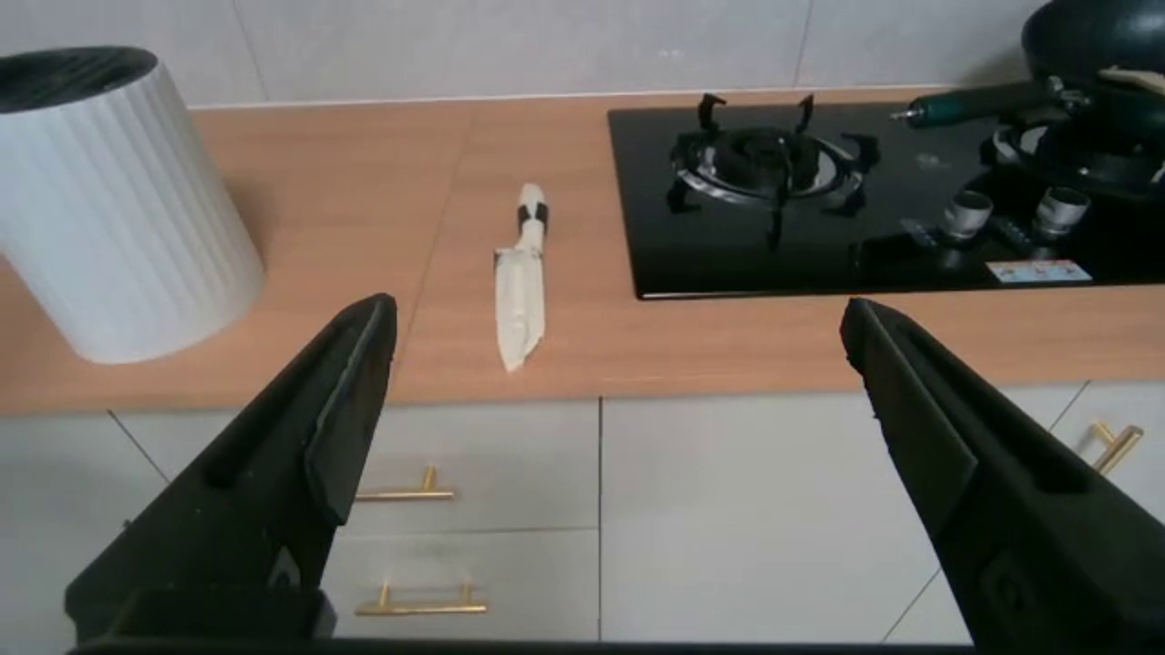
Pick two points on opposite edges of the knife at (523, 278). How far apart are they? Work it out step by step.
Physical size ≈ 4.2 cm
Edge pixels: (495, 277), (542, 279)
Size in the image = √((542 - 495)² + (279 - 277)²) = 47 px
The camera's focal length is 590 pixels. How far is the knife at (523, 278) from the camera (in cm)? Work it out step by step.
Depth = focal length · physical size / size in the image = 590 · 4.2 / 47 = 52.7 cm
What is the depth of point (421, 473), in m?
0.54
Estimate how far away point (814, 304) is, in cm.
49.7
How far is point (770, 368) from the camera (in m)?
0.45
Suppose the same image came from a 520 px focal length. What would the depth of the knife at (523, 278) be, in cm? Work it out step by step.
Depth = focal length · physical size / size in the image = 520 · 4.2 / 47 = 46.5 cm
